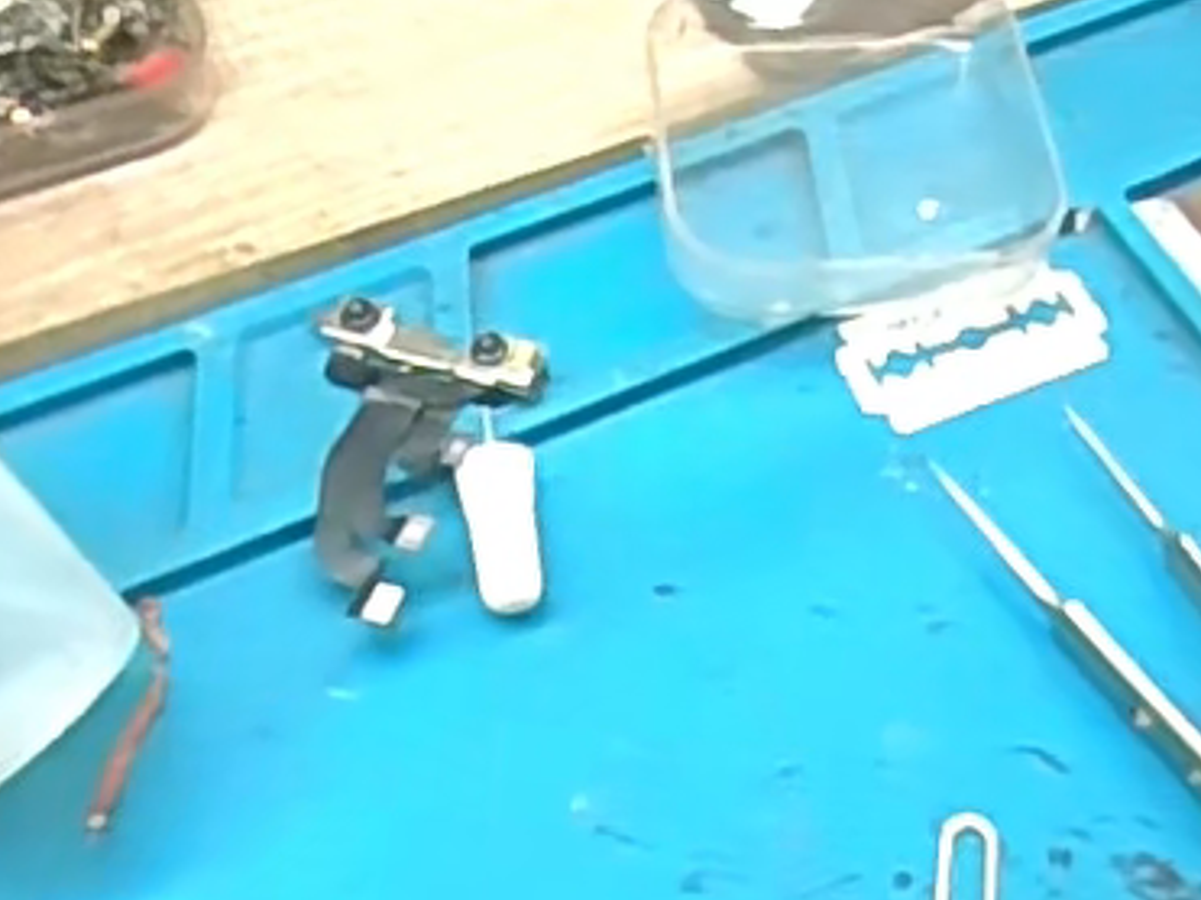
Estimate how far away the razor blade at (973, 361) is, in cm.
28.5
